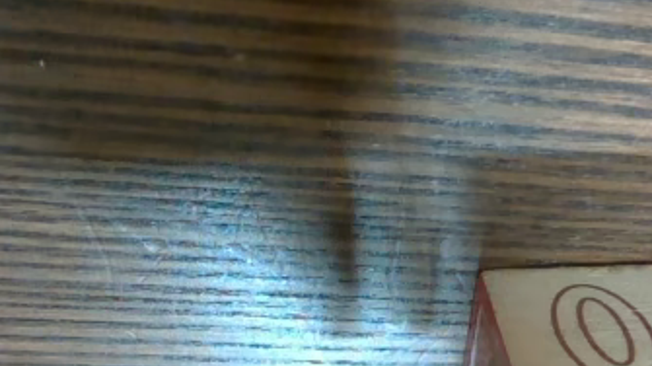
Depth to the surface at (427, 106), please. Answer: ~8.2 cm
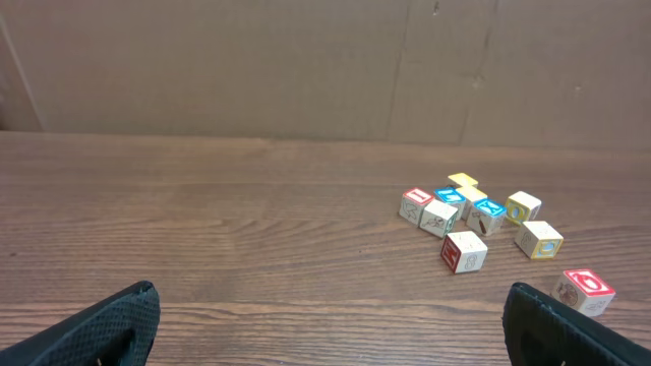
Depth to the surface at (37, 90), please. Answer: ~58.6 cm
